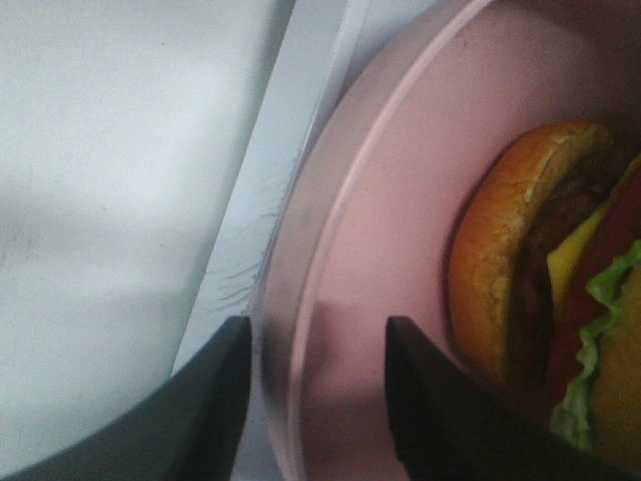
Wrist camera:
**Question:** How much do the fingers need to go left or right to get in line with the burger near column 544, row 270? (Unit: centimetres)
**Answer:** Lining my fingers up with the burger near column 544, row 270 takes a sideways move of 8.5 centimetres to the right.

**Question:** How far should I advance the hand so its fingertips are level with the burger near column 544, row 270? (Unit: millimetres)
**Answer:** The axial distance from the jaws to the burger near column 544, row 270 is 67 millimetres.

